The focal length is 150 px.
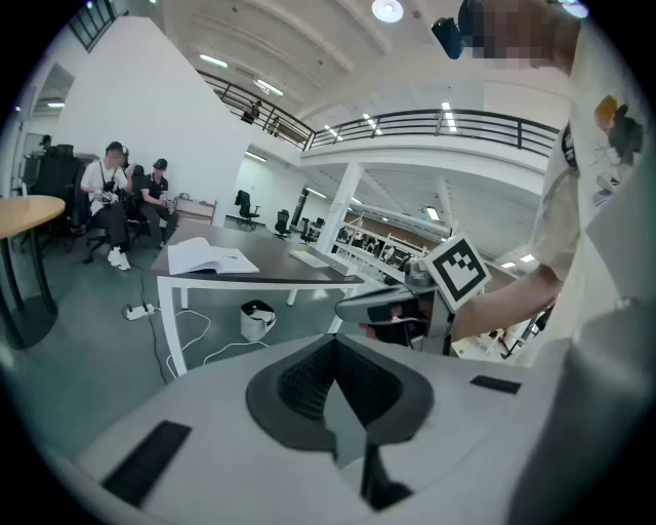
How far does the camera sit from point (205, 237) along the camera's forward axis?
770 mm

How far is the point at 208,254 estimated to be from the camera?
0.508 meters

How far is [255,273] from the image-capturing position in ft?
2.139

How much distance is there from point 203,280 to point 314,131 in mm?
5782

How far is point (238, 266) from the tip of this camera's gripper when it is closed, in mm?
667

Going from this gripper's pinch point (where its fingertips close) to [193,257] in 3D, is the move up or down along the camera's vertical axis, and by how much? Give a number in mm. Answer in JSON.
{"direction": "up", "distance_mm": 56}

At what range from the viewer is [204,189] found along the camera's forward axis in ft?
6.984

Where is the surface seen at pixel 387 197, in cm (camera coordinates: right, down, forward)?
(183.7, -197.9, 465.2)

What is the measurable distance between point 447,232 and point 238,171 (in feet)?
11.718

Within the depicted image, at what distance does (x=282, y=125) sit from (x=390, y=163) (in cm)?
371.4

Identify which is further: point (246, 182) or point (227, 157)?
point (246, 182)

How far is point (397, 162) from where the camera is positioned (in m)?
2.213

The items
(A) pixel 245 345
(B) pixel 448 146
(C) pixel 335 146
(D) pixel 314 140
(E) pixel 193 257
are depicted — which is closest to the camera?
(E) pixel 193 257

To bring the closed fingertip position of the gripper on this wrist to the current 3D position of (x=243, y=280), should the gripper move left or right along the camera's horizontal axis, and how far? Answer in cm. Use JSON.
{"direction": "left", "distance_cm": 36.4}

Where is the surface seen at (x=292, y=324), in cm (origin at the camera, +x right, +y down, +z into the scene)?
(-40.3, 69.5, 152.8)

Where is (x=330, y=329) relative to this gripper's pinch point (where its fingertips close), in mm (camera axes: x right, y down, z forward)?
(-13, 702, 1445)

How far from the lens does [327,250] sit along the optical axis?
326.4 cm

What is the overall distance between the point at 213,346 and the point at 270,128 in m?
5.585

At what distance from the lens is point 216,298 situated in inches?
53.32

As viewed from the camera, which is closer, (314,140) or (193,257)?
(193,257)

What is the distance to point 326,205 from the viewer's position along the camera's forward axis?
6.410 metres

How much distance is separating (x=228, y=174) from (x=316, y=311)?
2.817m

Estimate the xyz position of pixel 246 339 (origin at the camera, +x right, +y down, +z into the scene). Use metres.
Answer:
(-0.698, 0.674, 1.101)

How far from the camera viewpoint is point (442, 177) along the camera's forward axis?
217.8 cm

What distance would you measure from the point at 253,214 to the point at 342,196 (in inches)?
129.17

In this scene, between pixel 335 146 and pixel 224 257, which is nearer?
pixel 224 257

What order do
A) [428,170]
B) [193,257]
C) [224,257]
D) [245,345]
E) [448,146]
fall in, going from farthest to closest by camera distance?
1. [428,170]
2. [448,146]
3. [245,345]
4. [224,257]
5. [193,257]
